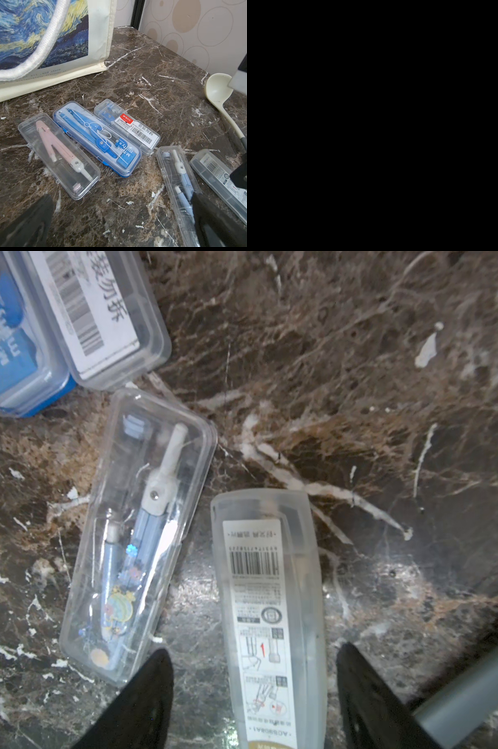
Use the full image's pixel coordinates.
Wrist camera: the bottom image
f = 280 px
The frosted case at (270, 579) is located 2.9 centimeters from the end effector's fingertips.
